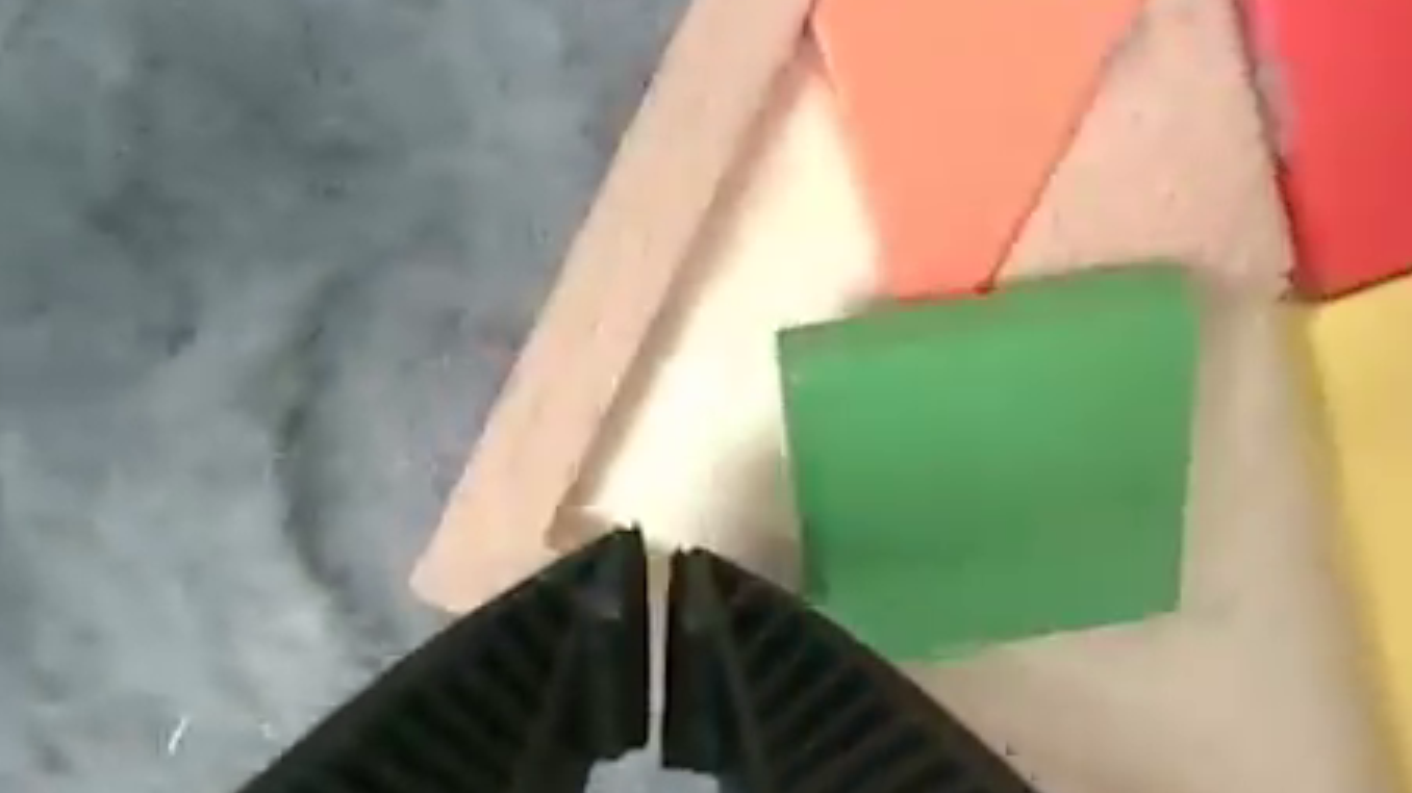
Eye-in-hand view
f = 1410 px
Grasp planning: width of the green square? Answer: 3.8 cm
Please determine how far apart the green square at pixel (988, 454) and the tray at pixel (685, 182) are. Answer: 3.9 cm
